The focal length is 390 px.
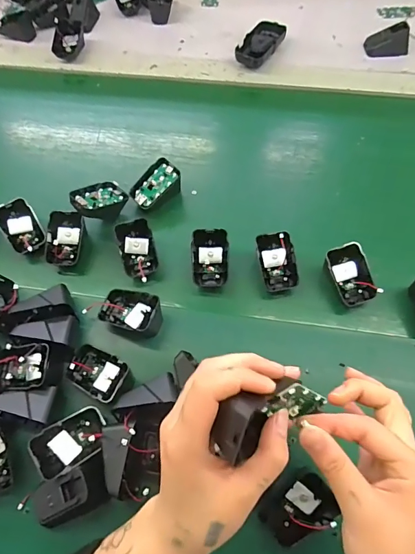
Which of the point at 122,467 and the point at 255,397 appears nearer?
the point at 255,397

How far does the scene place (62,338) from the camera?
40.9cm

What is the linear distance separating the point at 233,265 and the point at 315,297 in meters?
0.11

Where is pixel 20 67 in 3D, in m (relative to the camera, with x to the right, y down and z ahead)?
(-0.324, -0.363, 0.677)

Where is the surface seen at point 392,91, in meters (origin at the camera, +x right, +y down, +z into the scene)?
(0.296, -0.297, 0.623)

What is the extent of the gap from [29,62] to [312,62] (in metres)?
0.49

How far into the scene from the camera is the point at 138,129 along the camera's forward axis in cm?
61.1

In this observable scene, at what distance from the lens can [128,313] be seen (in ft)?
1.46

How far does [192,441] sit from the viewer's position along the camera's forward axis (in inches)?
8.81

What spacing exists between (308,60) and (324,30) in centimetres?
9.5

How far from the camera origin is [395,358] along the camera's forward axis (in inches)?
16.94

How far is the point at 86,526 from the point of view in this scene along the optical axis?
37.6cm

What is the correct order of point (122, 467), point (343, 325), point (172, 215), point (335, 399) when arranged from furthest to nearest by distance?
point (172, 215) > point (343, 325) > point (122, 467) > point (335, 399)

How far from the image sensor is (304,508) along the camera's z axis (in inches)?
14.17

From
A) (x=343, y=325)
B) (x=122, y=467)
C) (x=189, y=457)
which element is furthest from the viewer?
(x=343, y=325)

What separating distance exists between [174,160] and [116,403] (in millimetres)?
357

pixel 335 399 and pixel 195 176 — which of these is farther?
pixel 195 176

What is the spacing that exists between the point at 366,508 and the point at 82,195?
43.2cm

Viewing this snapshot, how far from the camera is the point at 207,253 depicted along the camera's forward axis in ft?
1.57

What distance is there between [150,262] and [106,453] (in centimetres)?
21.9

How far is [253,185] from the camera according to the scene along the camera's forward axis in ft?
1.83

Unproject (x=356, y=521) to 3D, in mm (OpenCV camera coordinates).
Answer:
(88, 144, 230)

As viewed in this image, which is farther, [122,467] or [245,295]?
[245,295]
